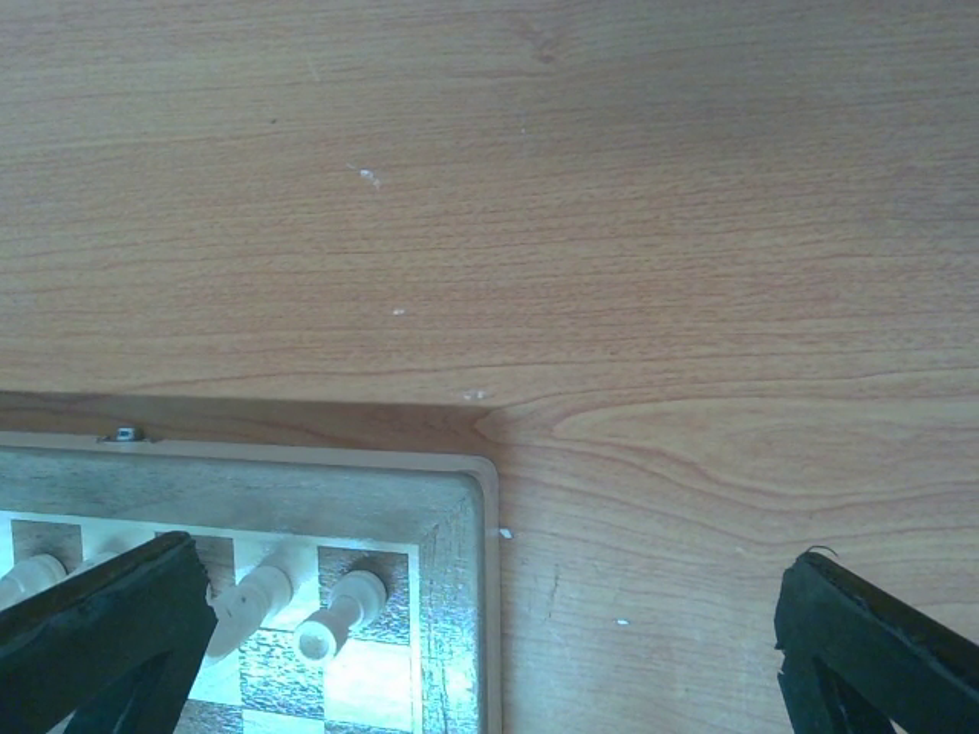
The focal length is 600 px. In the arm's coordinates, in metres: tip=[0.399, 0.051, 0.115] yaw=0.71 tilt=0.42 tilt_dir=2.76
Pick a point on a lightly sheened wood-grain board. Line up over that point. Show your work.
Lightly sheened wood-grain board: pixel (640, 253)
Spot straight below the gripper: (563, 446)
Offset right in the picture ~ 0.023 m
Offset up in the picture ~ 0.062 m
Picture right, in the arm's axes = (cos(yaw), sin(yaw)) = (cos(0.71), sin(0.71)) = (0.758, 0.652)
Picture up, in the arm's axes = (-sin(yaw), cos(yaw)) = (-0.652, 0.758)
Move = offset right * picture right + offset up * picture up = 0.023 * (0.758, 0.652) + 0.062 * (-0.652, 0.758) = (-0.023, 0.062) m
Target = tip + move = (0.399, 0.051) + (-0.023, 0.062) = (0.376, 0.113) m
Distance to move = sqrt((-0.023)**2 + 0.062**2) = 0.066 m
Lined up before moving (within 0.02 m)? 0.066 >= 0.02, so no
